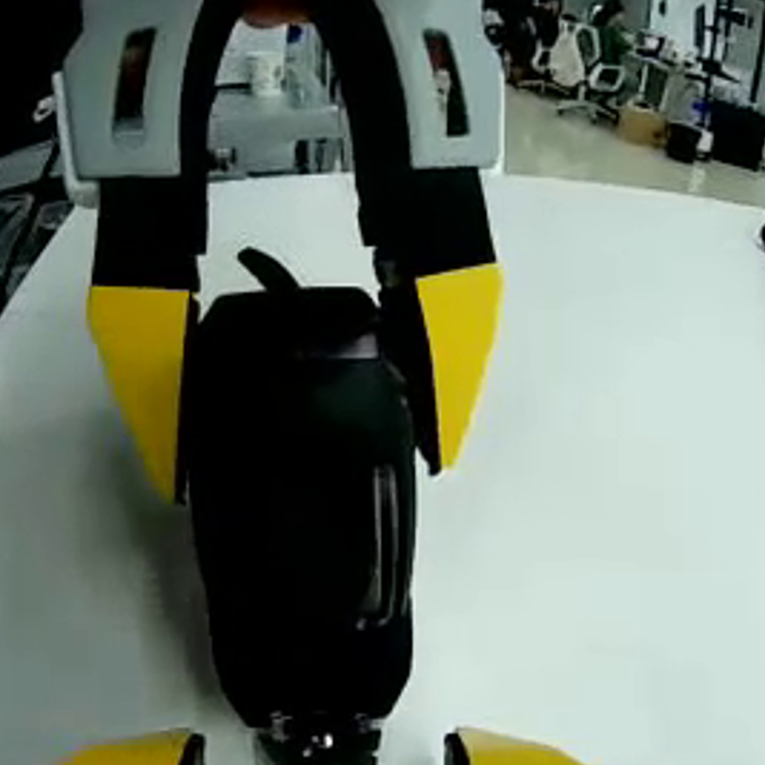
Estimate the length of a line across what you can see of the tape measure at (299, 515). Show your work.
Real size ≈ 4.3 cm
Endpoints: (190, 515), (416, 515)
Apparent size = 416 − 190 = 226 px
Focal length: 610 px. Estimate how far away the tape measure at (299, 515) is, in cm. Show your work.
Distance from the camera = focal length × real size / apparent size = 610 × 4.3 / 226 = 11.6 cm
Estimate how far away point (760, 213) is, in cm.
46.4
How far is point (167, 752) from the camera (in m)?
0.092
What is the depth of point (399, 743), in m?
0.135
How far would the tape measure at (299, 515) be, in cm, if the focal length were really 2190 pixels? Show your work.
Distance from the camera = focal length × real size / apparent size = 2190 × 4.3 / 226 = 41.7 cm
